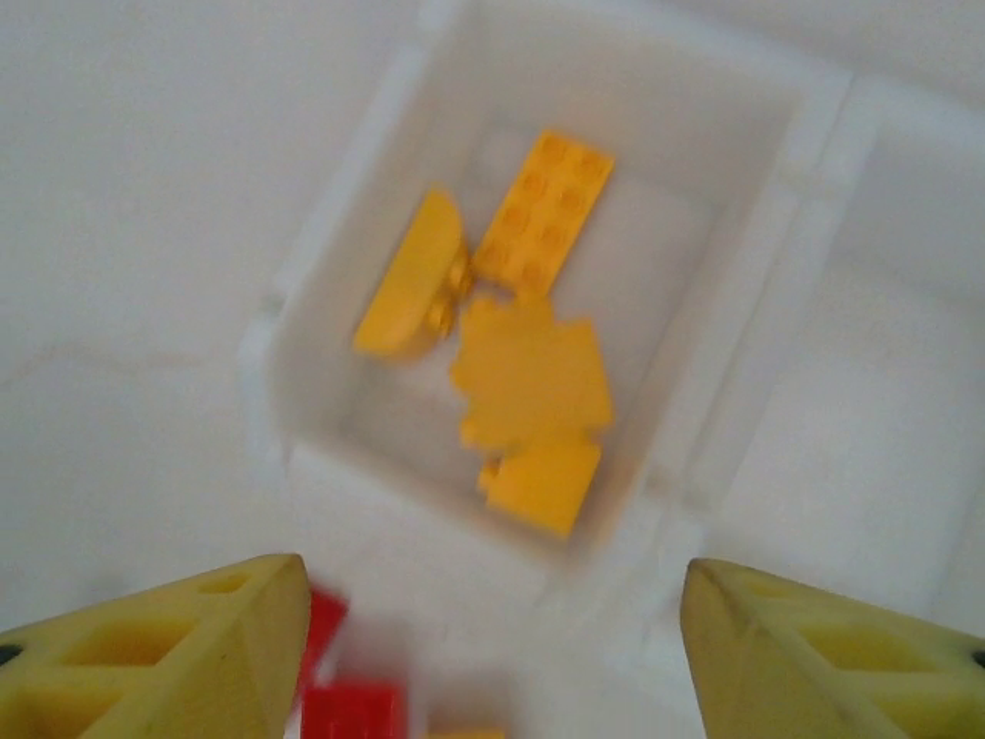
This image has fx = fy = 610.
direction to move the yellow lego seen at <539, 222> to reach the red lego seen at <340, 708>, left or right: left
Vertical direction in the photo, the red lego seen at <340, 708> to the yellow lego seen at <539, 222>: up.
